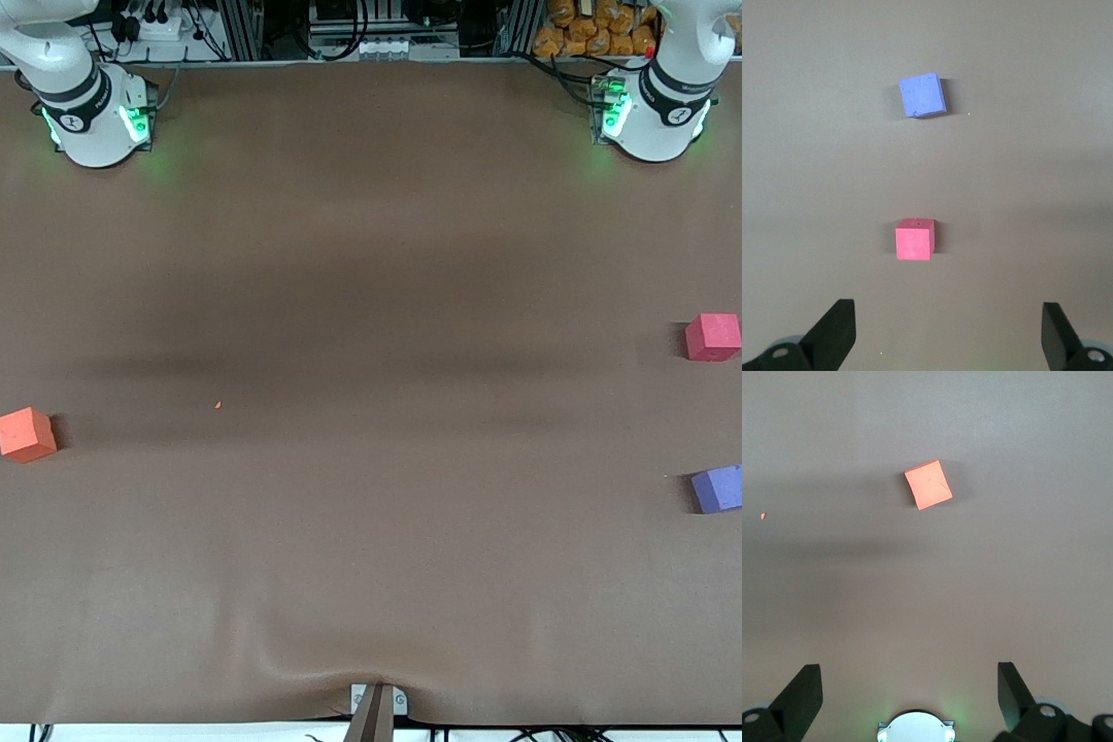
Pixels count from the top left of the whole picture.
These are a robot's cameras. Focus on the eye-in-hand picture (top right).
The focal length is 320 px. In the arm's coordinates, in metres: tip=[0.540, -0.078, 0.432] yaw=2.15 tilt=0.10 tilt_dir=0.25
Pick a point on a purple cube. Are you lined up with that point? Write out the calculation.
Purple cube: at (922, 95)
Going straight down, the gripper lands at: (971, 191)
Offset right in the picture: about -0.073 m
Offset up in the picture: about 0.165 m
Picture right, in the arm's axes = (cos(yaw), sin(yaw)) = (cos(2.15), sin(2.15)) = (-0.547, 0.837)
Picture up, in the arm's axes = (-sin(yaw), cos(yaw)) = (-0.837, -0.547)
Move = offset right * picture right + offset up * picture up = -0.073 * (-0.547, 0.837) + 0.165 * (-0.837, -0.547) = (-0.098, -0.151) m
Target = tip + move = (0.540, -0.078) + (-0.098, -0.151) = (0.442, -0.229) m
Distance to move = sqrt((-0.098)^2 + (-0.151)^2) = 0.180 m
Lined up (within 0.02 m)? 0.180 >= 0.02, so no
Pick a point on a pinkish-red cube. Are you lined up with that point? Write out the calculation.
Pinkish-red cube: at (915, 240)
Going straight down, the gripper lands at: (971, 191)
Offset right in the picture: about -0.098 m
Offset up in the picture: about -0.078 m
Picture right, in the arm's axes = (cos(yaw), sin(yaw)) = (cos(2.15), sin(2.15)) = (-0.547, 0.837)
Picture up, in the arm's axes = (-sin(yaw), cos(yaw)) = (-0.837, -0.547)
Move = offset right * picture right + offset up * picture up = -0.098 * (-0.547, 0.837) + (-0.078) * (-0.837, -0.547) = (0.119, -0.039) m
Target = tip + move = (0.540, -0.078) + (0.119, -0.039) = (0.659, -0.117) m
Distance to move = sqrt(0.119^2 + (-0.039)^2) = 0.125 m
Lined up (within 0.02 m)? 0.125 >= 0.02, so no
